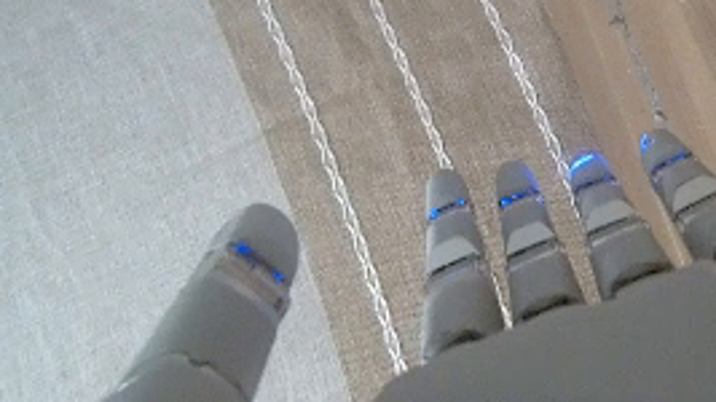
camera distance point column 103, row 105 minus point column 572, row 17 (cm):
12.0
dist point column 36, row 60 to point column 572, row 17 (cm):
36.0
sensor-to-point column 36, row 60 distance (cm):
47.7
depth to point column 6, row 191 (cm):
47.0
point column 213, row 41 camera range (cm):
46.2
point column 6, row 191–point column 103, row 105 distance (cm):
7.5
